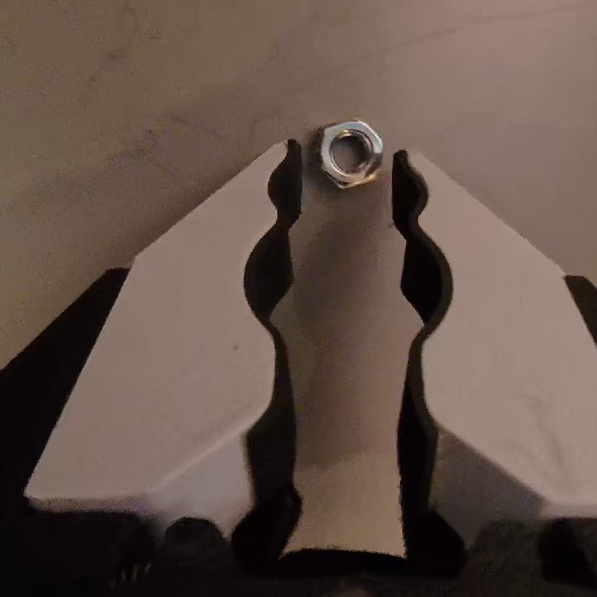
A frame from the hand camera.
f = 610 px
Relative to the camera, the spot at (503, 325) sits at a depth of 8.4 cm.
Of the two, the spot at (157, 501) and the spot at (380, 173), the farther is the spot at (380, 173).
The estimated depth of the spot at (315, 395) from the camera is 17.0 cm.
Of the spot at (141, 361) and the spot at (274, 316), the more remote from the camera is the spot at (274, 316).
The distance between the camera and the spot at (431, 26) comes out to 14.8 cm.
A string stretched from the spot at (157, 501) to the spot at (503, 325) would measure 4.9 cm.
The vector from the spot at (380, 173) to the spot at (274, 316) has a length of 4.7 cm.
